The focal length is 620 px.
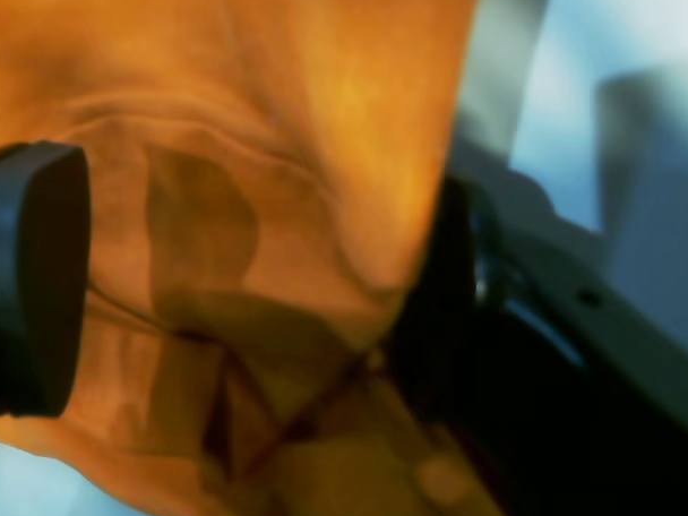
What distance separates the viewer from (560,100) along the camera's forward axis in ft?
0.321

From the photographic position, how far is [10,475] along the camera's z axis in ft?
0.640

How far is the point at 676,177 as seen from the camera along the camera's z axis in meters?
0.098

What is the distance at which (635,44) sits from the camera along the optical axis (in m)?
0.093

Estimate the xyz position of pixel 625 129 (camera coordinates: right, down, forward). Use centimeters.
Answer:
(3.9, -1.8, 9.7)

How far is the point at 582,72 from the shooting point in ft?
0.315

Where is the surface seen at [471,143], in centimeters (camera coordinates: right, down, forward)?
(1.7, -1.6, 9.3)

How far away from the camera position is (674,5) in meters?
0.090

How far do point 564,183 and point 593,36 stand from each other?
0.021 meters

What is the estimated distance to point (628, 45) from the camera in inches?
3.67

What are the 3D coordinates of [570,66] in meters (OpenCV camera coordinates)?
(0.032, -0.028, 0.096)

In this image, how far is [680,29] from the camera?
9.1 cm

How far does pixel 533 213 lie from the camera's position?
0.330ft
